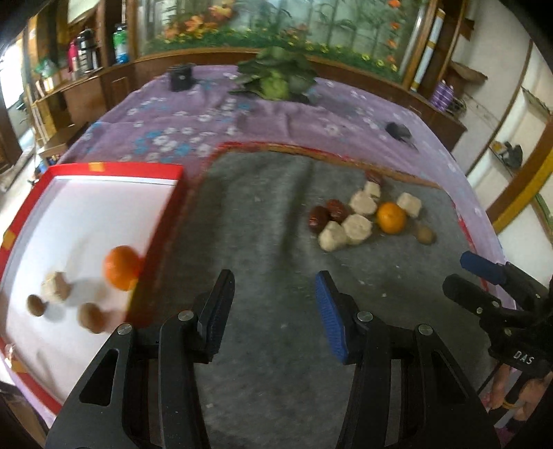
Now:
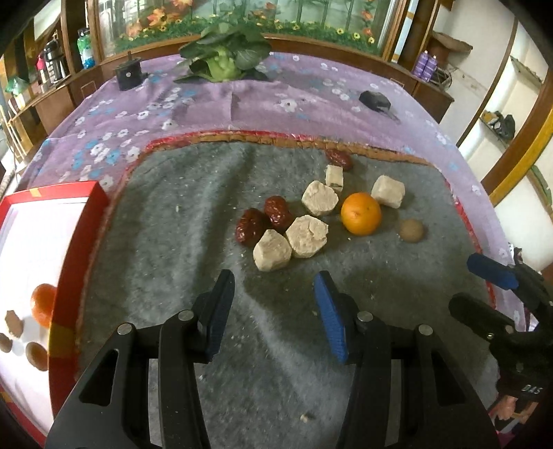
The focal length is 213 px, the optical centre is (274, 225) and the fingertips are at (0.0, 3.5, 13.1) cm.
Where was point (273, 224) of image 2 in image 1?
[333, 218]
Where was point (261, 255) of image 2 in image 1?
[330, 237]
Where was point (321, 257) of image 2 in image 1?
[365, 245]
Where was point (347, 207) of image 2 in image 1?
[382, 212]
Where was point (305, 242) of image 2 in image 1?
[356, 232]
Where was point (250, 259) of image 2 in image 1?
[317, 241]
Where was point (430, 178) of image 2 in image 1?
[440, 199]
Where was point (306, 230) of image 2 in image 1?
[356, 224]
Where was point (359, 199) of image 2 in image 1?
[391, 207]
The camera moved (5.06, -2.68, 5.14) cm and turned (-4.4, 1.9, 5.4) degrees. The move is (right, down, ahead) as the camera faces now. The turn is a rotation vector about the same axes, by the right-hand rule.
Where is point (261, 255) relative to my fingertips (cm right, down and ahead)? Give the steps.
Match in image 1: (330, 237)
Lens distortion: small
Without the rotation = (330, 237) rotated by (4.4, -1.9, -5.4) degrees = (323, 216)
Shift in x = 323 - 261 = 62 px
Pixels from centre = 323 - 274 = 49 px
Depth = (focal length × move right - pixels from centre × move ahead) / shift = (213 × 5.06 - 49 × 5.14) / 62 = (1077.78 - 251.86) / 62 = 825.92 / 62 = 13.3 cm
Right of the camera = (x - centre x) × depth / focal length = (261 - 274) × 13.3 / 213 = -0.8 cm
Down from the camera = (y - centre y) × depth / focal length = (255 - 225) × 13.3 / 213 = 1.9 cm
From the fingertips = (right, down, depth) - fingertips = (-0.8, 1.9, 13.3) - (0.0, 3.5, 13.1) = (-0.8, -1.6, 0.2) cm
Between the fingers? maybe
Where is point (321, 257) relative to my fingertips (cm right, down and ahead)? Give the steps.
Match in image 1: (365, 245)
Lens distortion: small
Without the rotation = (365, 245) rotated by (4.4, -1.9, -5.4) degrees = (357, 220)
Shift in y = 220 - 257 = -37 px
Pixels from centre = 220 - 225 = -5 px
Depth = (focal length × move down - pixels from centre × move ahead) / shift = (213 × (-2.68) - (-5) × 5.14) / (-37) = (-570.84 - (-25.7)) / (-37) = -545.14 / (-37) = 14.7 cm
Right of the camera ≈ 3.4 cm
Down from the camera ≈ 2.2 cm
From the fingertips = (right, down, depth) - fingertips = (3.4, 2.2, 14.7) - (0.0, 3.5, 13.1) = (3.4, -1.3, 1.6) cm
Between the fingers? no
